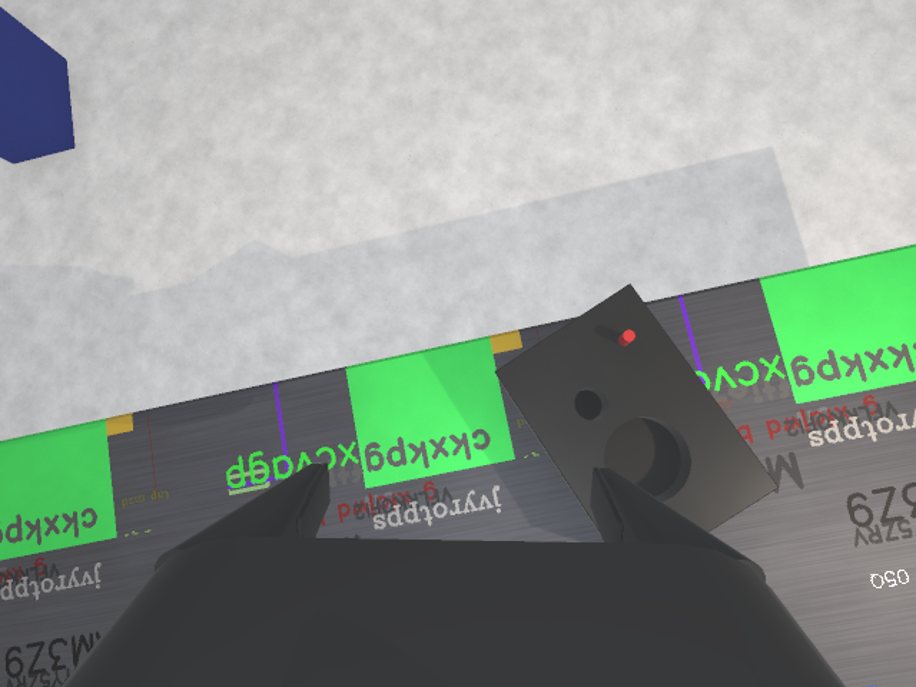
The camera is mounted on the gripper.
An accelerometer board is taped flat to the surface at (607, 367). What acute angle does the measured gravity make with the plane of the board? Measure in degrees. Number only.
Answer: 90
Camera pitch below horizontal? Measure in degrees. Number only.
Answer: 80
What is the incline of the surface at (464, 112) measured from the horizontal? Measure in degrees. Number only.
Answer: 0
